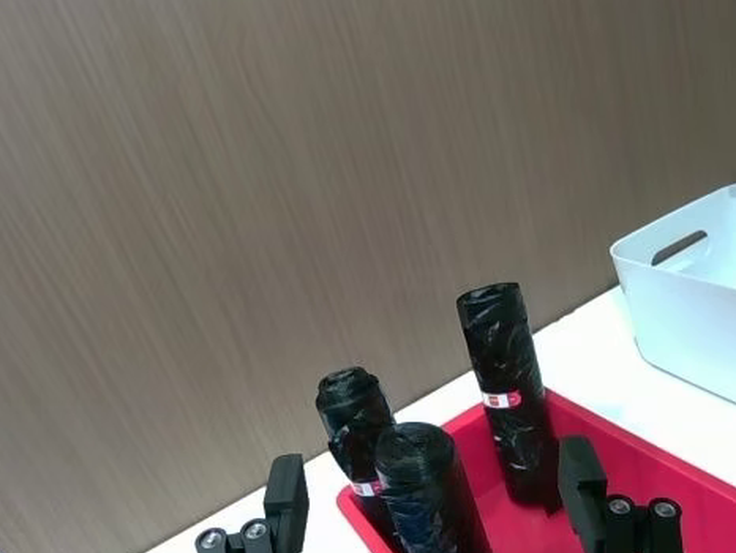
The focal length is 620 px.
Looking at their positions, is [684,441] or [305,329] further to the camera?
[305,329]

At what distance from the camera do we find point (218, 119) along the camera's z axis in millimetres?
517

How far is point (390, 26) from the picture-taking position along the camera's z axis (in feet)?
1.82

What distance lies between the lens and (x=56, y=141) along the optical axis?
1.562ft

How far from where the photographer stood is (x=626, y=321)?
65.2 centimetres

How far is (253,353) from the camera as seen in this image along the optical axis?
0.56 meters

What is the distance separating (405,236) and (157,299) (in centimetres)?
23.1

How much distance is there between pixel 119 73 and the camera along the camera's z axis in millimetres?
483

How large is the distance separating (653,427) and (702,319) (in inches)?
3.84

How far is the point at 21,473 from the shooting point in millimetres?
507

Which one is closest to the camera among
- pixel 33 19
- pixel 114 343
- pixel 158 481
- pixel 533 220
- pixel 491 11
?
pixel 33 19

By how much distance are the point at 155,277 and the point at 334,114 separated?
8.10 inches

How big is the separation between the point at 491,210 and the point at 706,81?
0.33 m

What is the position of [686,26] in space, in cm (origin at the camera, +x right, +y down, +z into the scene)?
(36.7, -28.9, 68.7)

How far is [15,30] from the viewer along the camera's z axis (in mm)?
453

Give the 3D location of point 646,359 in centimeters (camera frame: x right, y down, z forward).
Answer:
(26.0, 7.8, 56.7)

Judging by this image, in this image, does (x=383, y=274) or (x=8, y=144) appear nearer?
(x=8, y=144)

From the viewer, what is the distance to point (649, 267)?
1.641 feet

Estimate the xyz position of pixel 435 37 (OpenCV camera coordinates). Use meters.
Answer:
(0.063, -0.224, 0.574)

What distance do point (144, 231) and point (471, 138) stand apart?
315 millimetres

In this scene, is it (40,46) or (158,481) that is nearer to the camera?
(40,46)

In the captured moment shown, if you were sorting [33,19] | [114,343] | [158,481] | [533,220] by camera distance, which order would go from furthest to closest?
[533,220] → [158,481] → [114,343] → [33,19]

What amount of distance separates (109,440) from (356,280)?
0.25 m
